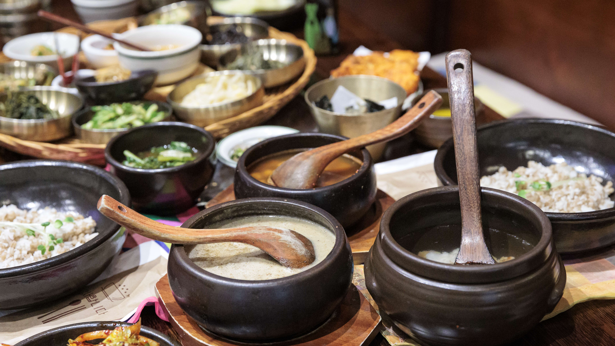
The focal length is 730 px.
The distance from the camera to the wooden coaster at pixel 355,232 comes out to 736 mm.
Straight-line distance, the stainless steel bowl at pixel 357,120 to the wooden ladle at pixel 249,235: 302 mm.
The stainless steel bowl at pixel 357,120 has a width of 118 mm.
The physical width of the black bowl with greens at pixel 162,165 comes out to 117 mm.
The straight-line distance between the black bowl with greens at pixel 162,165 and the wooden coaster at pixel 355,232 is 237 mm.
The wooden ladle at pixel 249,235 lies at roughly 612 mm from the camera.
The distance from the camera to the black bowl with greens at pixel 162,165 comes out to 821 mm.
